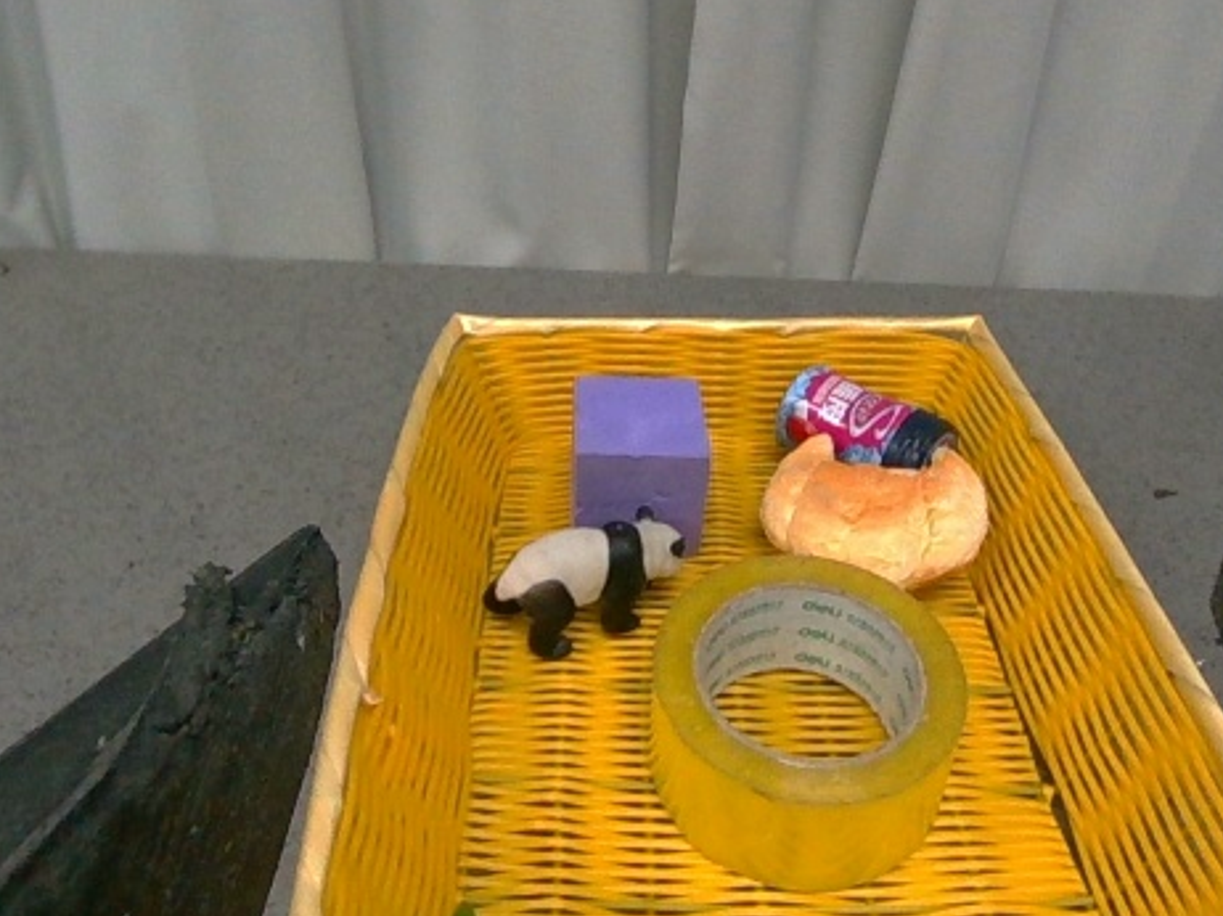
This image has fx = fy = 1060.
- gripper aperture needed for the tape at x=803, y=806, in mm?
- ~101mm
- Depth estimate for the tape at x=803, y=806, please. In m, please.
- ~0.333m
